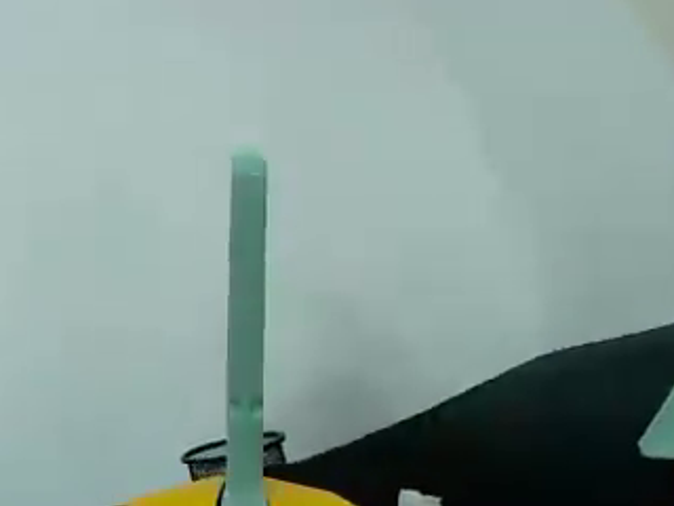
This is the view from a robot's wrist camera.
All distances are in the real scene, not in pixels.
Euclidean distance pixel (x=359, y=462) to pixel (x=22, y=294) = 50.9 centimetres
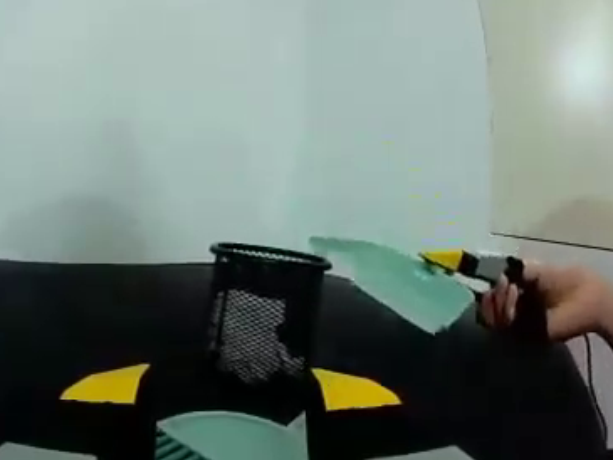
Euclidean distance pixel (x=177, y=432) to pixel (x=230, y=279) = 11.4 centimetres
